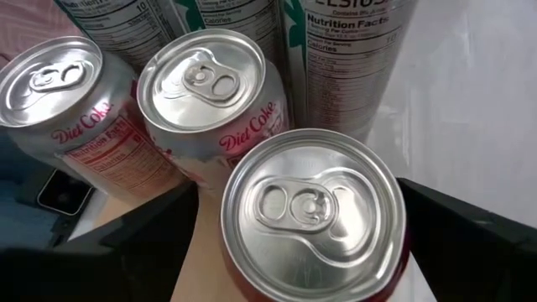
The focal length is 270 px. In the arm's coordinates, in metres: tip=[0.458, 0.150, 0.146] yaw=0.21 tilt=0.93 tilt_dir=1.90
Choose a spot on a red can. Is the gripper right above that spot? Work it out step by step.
Red can: pixel (315, 220)
Spot straight below the gripper: (292, 197)
Gap right in the image ≈ 0.008 m
Gap up in the image ≈ -0.016 m
Image right, in the arm's axes = (cos(yaw), sin(yaw)) = (cos(0.21), sin(0.21)) = (0.978, 0.208)
Image up, in the arm's axes = (-sin(yaw), cos(yaw)) = (-0.208, 0.978)
Move = gap right × image right + gap up × image up = 0.008 × (0.978, 0.208) + (-0.016) × (-0.208, 0.978) = (0.011, -0.014) m
Goal = tip + move = (0.458, 0.150) + (0.011, -0.014) = (0.469, 0.136) m
Distance to move = √(0.011² + (-0.014)²) = 0.018 m
Lined up (within 0.02 m)? 0.018 < 0.02, so yes
